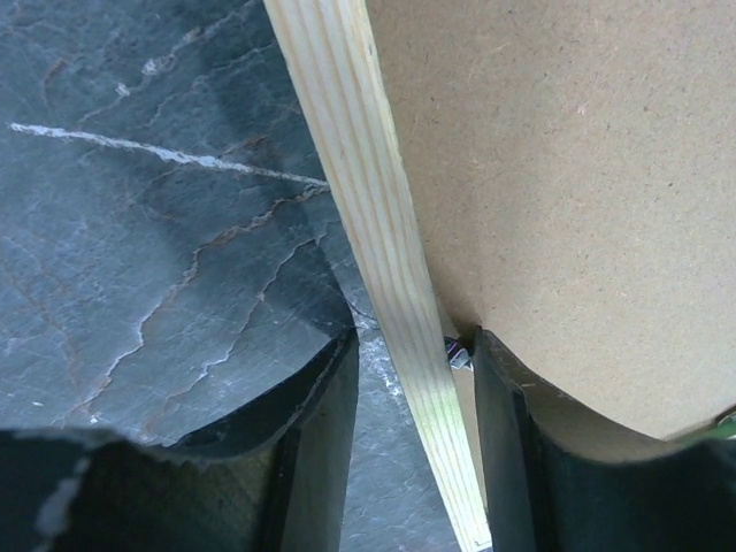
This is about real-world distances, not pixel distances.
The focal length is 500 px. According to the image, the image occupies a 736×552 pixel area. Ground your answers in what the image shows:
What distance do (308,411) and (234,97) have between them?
6.3 centimetres

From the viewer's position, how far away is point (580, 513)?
0.050 metres

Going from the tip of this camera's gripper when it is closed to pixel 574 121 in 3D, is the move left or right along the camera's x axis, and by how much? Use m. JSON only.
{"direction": "right", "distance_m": 0.037}

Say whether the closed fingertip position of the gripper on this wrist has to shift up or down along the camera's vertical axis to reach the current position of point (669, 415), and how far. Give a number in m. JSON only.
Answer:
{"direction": "down", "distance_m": 0.047}

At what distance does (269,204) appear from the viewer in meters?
0.120

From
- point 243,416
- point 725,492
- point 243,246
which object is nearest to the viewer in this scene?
point 725,492

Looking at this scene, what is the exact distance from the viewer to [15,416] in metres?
0.145

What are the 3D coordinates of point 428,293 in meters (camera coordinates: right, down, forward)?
(0.017, 0.005, 0.136)

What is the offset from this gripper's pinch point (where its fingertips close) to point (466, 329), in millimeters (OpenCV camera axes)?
(17, -2, 10)

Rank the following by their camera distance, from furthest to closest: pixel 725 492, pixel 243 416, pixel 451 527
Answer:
pixel 451 527
pixel 243 416
pixel 725 492

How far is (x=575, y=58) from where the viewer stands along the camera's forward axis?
11.0 centimetres

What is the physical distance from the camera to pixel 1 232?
11.2 centimetres

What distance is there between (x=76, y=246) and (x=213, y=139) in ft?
0.131

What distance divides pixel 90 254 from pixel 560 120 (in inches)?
4.52

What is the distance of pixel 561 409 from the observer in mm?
84

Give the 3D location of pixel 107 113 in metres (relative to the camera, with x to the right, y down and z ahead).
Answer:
(-0.049, -0.031, 0.101)

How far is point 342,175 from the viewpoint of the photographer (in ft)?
0.362

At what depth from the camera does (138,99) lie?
0.100 metres

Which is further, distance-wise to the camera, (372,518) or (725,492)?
(372,518)

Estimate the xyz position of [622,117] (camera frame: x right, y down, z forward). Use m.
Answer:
(0.065, -0.041, 0.121)

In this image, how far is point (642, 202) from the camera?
5.50 inches

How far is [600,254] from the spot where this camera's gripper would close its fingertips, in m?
0.064

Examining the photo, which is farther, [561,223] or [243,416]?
[561,223]

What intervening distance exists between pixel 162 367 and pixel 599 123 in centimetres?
13.4

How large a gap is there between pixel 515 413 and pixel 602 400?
0.141m

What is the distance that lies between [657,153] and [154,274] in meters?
0.135

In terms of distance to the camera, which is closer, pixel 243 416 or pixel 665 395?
pixel 243 416
